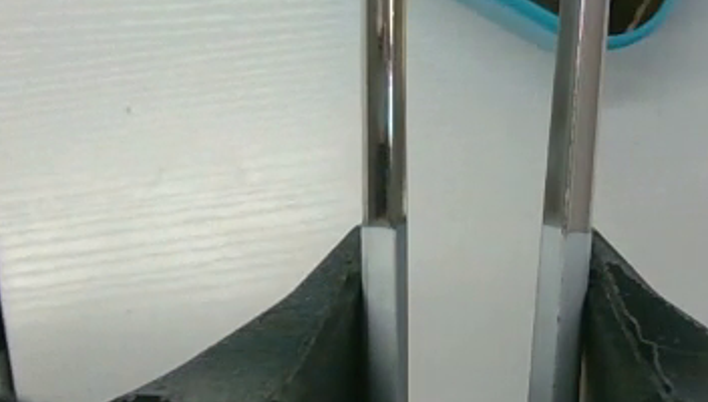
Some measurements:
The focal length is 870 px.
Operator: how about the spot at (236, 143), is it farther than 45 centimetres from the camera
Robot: no
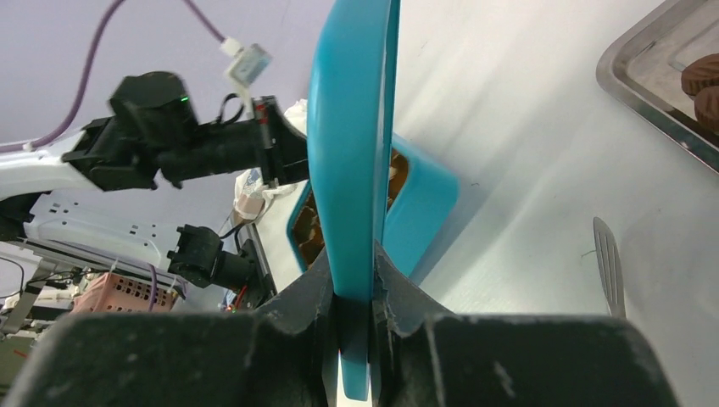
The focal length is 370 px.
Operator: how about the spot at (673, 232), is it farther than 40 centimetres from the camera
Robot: no
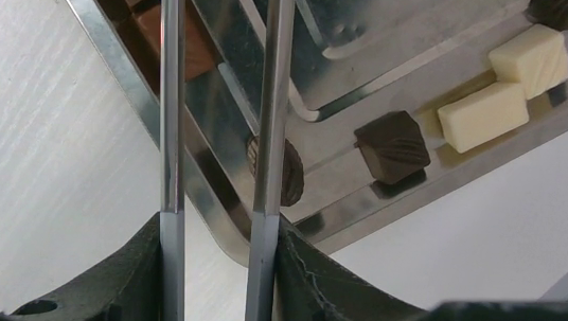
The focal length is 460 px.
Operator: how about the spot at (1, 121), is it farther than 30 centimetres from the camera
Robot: no
